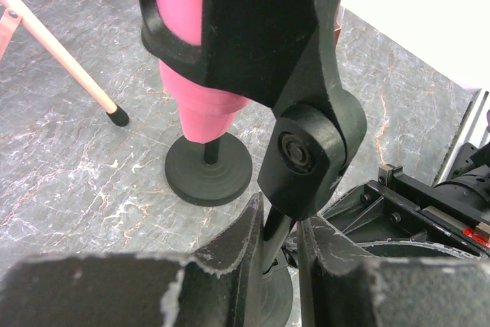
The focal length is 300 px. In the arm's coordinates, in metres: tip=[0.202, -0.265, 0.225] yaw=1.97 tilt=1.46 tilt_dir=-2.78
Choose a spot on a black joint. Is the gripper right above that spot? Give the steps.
Black joint: pixel (118, 116)
Where the gripper would land: (237, 283)
Error right in the image ≈ -0.166 m
Error up in the image ≈ 0.187 m
Image right, in the arm's axes = (cos(yaw), sin(yaw)) = (cos(1.97), sin(1.97)) = (-0.389, 0.921)
Image up, in the arm's axes = (-sin(yaw), cos(yaw)) = (-0.921, -0.389)
Move = error right * image right + error up * image up = -0.166 * (-0.389, 0.921) + 0.187 * (-0.921, -0.389) = (-0.108, -0.226) m
Target = tip + move = (0.202, -0.265) + (-0.108, -0.226) = (0.094, -0.491) m
Distance to move = sqrt((-0.108)^2 + (-0.226)^2) = 0.250 m
Lined up (within 0.02 m)? 0.250 >= 0.02, so no
